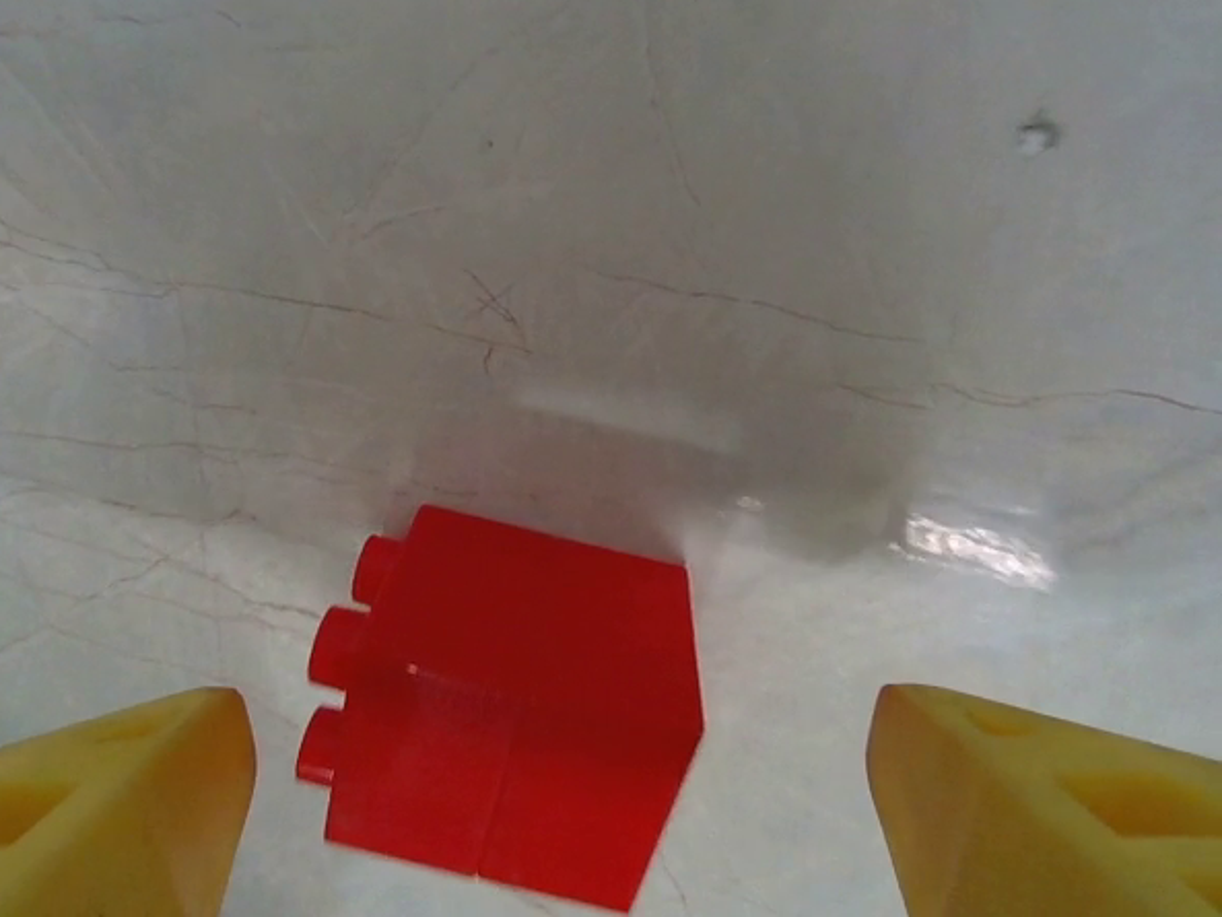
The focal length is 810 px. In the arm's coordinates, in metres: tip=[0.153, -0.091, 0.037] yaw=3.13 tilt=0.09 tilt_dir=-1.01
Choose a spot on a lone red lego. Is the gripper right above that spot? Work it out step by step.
Lone red lego: pixel (514, 734)
Going straight down, the gripper lands at: (557, 731)
Gap right in the picture ≈ -0.004 m
Gap up in the picture ≈ 0.003 m
Picture right, in the arm's axes = (cos(yaw), sin(yaw)) = (cos(3.13), sin(3.13)) = (-1.000, 0.012)
Picture up, in the arm's axes = (-sin(yaw), cos(yaw)) = (-0.012, -1.000)
Move = gap right × picture right + gap up × picture up = -0.004 × (-1.000, 0.012) + 0.003 × (-0.012, -1.000) = (0.004, -0.003) m
Goal = tip + move = (0.153, -0.091) + (0.004, -0.003) = (0.157, -0.094) m
Length of the move = √(0.004² + (-0.003)²) = 0.005 m
Lined up (within 0.02 m)? 0.005 < 0.02, so yes
